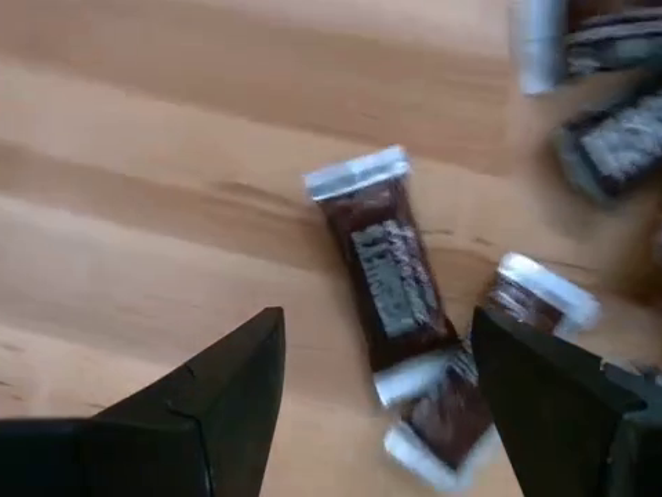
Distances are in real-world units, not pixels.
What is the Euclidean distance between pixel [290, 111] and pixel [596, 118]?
3.8in
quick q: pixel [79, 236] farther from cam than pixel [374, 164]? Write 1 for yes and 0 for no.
1
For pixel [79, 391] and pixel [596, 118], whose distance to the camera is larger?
pixel [79, 391]
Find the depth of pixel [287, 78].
5.8in
